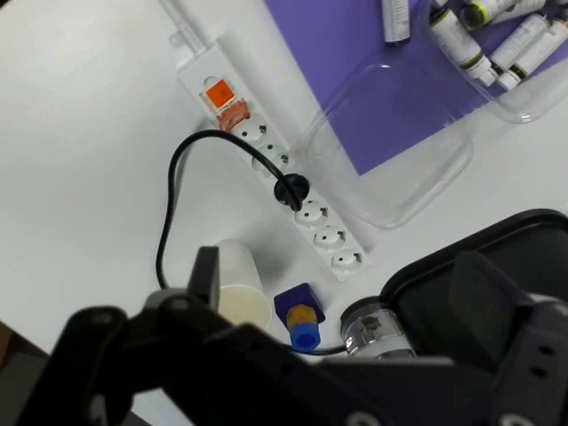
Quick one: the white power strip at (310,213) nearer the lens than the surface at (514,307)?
no
